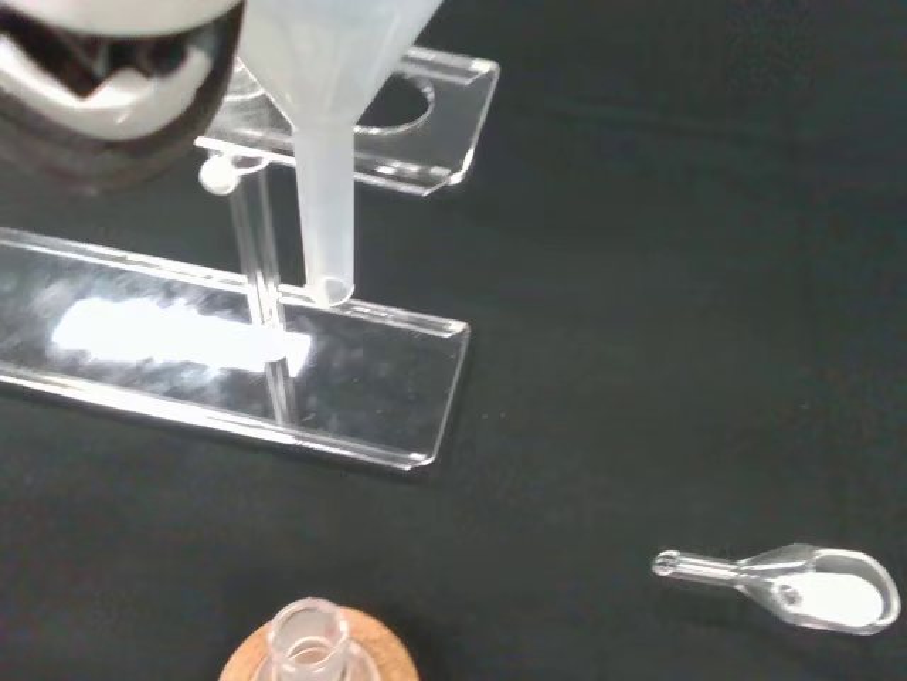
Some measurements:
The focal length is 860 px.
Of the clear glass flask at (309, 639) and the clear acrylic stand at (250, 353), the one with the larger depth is the clear acrylic stand.
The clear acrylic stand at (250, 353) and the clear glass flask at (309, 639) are two hundred thirteen millimetres apart.
